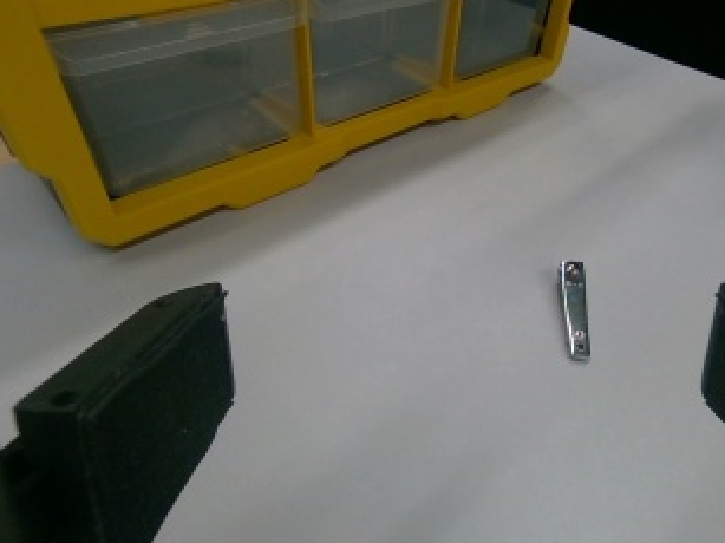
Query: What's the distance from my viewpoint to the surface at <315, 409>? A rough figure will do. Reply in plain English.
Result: Maybe 21cm.
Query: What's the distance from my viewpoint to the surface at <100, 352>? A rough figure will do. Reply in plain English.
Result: Maybe 7cm.
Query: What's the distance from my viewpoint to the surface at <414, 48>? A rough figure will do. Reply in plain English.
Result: Maybe 34cm.
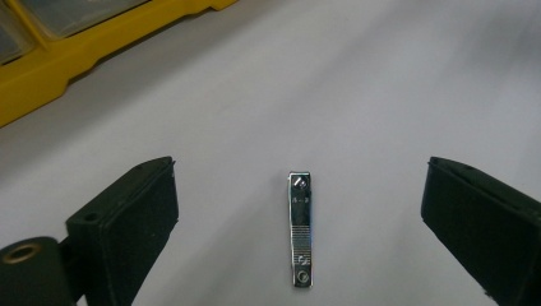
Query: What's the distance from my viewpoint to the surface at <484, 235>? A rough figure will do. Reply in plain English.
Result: Maybe 7cm.
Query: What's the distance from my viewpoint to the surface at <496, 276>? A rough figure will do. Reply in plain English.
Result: Maybe 7cm.
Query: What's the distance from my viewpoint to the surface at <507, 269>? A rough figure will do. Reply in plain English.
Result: Maybe 7cm.
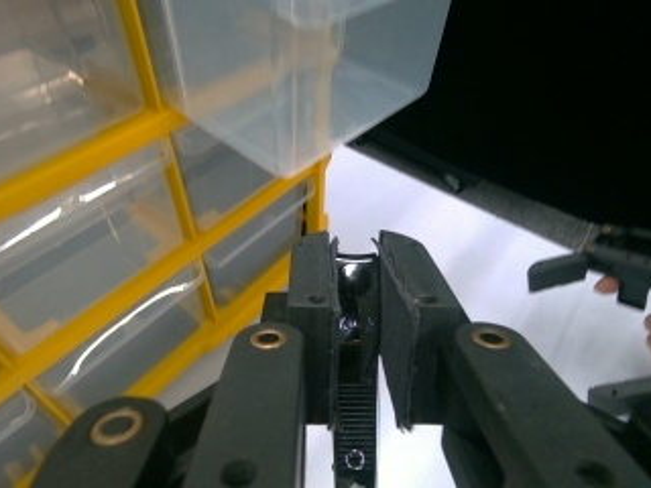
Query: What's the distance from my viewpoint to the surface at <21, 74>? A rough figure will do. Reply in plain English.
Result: Maybe 17cm.
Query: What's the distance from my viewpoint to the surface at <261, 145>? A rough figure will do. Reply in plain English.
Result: Maybe 18cm.
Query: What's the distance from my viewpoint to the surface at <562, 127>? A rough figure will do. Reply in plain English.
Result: Maybe 113cm.
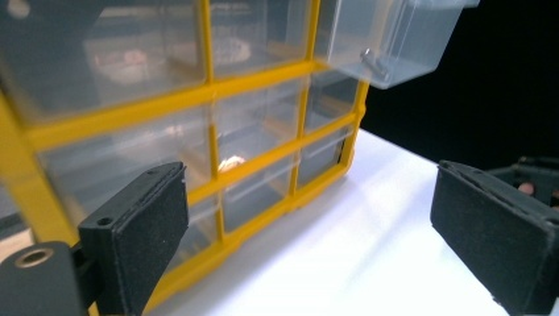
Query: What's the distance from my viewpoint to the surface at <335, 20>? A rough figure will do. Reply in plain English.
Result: Maybe 26cm.
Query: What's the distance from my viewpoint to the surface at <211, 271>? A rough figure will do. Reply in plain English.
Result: Maybe 33cm.
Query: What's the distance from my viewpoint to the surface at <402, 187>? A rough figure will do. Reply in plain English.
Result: Maybe 48cm.
